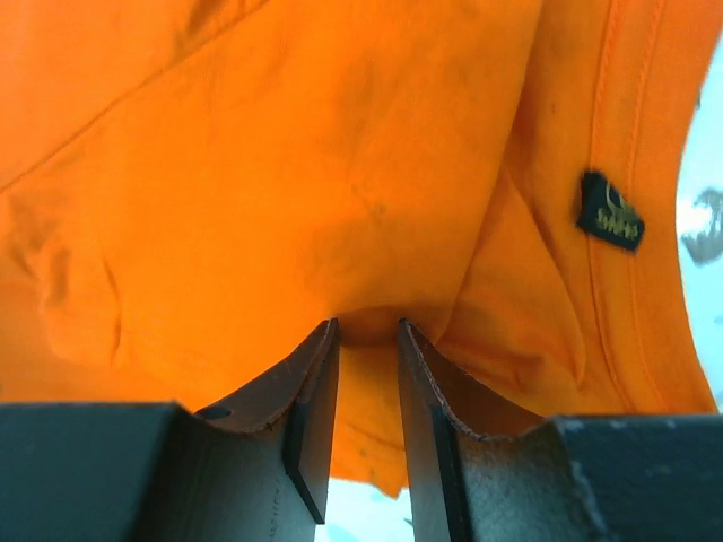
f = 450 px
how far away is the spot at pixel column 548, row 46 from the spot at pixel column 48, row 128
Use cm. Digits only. 15.3
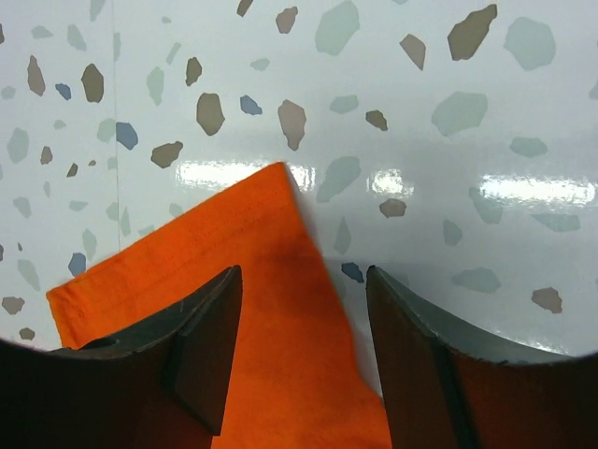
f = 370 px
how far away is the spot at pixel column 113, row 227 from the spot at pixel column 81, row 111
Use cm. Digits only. 6.2
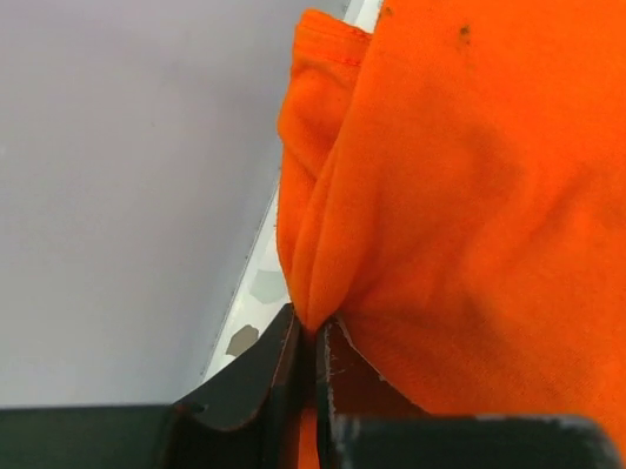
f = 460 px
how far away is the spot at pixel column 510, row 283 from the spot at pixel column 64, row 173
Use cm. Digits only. 13.0
